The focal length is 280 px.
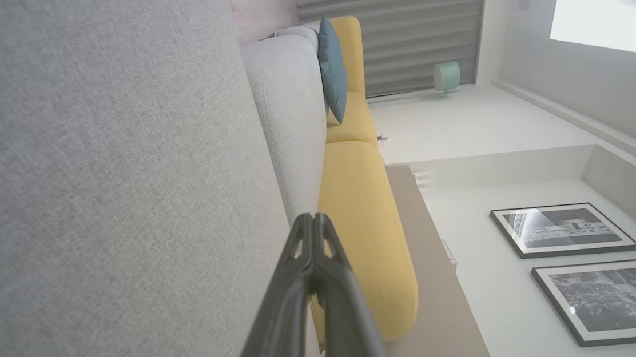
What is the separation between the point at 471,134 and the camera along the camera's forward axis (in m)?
2.337

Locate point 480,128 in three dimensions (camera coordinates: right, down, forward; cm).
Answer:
(137.6, -42.6, 241.8)

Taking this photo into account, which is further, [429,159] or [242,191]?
[429,159]

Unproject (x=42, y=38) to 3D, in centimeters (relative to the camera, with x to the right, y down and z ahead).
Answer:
(-12.7, -6.5, 12.3)

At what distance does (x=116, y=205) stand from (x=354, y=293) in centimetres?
14.9

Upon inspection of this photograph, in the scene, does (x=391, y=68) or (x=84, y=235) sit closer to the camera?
(x=84, y=235)

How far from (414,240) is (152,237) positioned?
1359 mm

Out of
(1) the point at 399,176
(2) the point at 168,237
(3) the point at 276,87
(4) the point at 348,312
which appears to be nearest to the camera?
(4) the point at 348,312

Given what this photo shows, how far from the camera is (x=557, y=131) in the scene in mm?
2156

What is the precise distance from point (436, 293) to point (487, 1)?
3.485 metres

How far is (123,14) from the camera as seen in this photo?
174 mm

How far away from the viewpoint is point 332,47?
1.694 meters

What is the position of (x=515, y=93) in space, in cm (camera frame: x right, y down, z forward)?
(211.5, -91.5, 305.8)

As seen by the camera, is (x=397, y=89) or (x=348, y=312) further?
(x=397, y=89)

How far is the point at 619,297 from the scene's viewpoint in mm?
1168

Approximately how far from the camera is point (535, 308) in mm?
1213

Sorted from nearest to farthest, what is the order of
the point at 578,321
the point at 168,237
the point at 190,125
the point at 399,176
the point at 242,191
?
the point at 168,237 < the point at 190,125 < the point at 242,191 < the point at 578,321 < the point at 399,176

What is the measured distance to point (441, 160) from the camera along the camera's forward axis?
2.039 meters

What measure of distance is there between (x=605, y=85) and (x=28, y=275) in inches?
121.72

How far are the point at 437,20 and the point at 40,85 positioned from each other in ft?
13.017

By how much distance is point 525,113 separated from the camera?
255.1 centimetres

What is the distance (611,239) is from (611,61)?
1419 millimetres

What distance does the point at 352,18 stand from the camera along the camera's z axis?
2.692 metres
